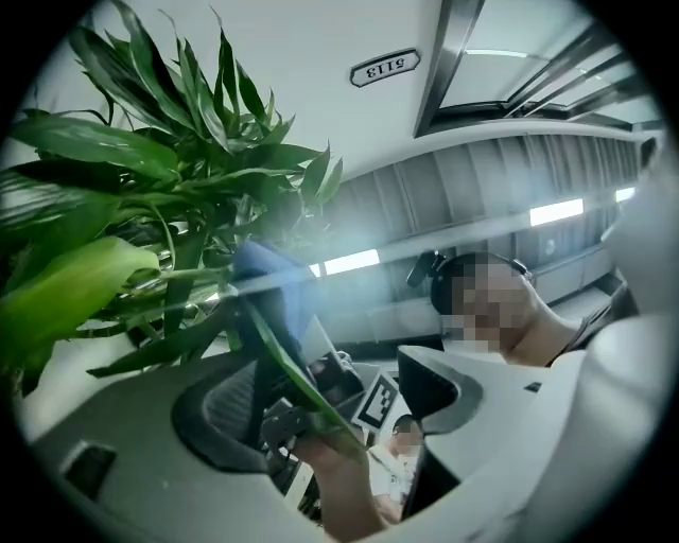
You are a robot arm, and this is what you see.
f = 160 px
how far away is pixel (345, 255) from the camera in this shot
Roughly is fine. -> Approx. 2.1 m.
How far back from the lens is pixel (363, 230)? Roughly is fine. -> Approx. 2.1 m.
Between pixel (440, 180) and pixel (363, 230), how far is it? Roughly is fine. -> Approx. 1.2 m.
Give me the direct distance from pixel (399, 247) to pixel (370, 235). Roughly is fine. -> Approx. 0.4 m.
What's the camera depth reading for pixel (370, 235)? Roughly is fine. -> Approx. 2.1 m.
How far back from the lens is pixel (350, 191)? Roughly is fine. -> Approx. 2.0 m.
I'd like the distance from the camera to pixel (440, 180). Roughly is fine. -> Approx. 1.6 m.
